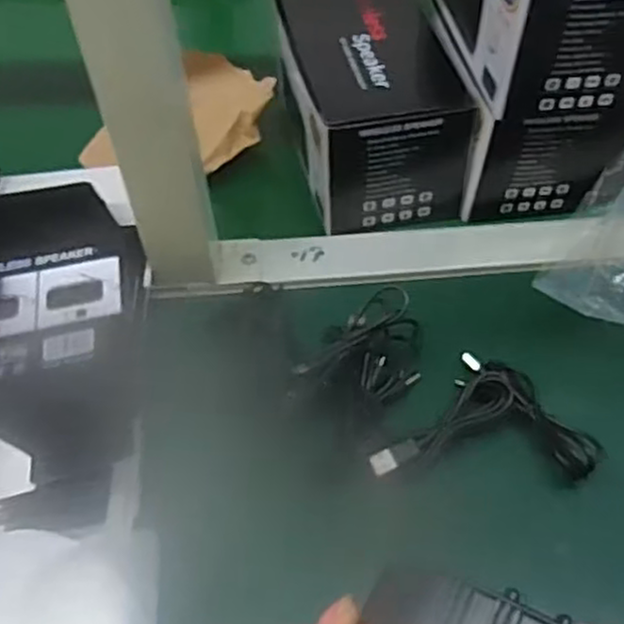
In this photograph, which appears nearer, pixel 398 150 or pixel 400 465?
pixel 400 465

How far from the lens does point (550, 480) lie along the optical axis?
0.418 meters

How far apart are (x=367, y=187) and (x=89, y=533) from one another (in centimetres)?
27.6

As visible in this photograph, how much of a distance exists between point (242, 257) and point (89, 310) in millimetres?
118

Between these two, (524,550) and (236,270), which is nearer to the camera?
(524,550)

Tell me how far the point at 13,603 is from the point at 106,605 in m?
0.039

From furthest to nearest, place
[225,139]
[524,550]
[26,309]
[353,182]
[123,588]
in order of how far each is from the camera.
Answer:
[225,139]
[353,182]
[26,309]
[524,550]
[123,588]

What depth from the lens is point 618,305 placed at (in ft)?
1.461

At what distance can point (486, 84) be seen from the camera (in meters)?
0.475

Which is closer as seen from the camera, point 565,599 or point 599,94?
point 565,599

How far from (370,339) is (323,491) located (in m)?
0.091

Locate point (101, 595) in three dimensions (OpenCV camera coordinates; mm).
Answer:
(-96, 131, 363)

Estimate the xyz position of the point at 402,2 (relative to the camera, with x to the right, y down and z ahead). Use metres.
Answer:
(0.074, -0.250, 0.584)

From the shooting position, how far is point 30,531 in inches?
14.59

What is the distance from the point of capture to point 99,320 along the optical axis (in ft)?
1.444

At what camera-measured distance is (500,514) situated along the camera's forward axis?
0.415 meters

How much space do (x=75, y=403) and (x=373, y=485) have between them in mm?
164

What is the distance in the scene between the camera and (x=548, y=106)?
46.1cm

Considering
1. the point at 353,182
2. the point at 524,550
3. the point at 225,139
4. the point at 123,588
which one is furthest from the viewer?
the point at 225,139

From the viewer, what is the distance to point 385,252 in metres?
0.522

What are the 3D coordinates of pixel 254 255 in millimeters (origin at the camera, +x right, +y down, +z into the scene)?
(-38, -40, 525)

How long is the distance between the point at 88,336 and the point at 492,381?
0.761 feet

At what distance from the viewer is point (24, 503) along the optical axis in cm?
37.3
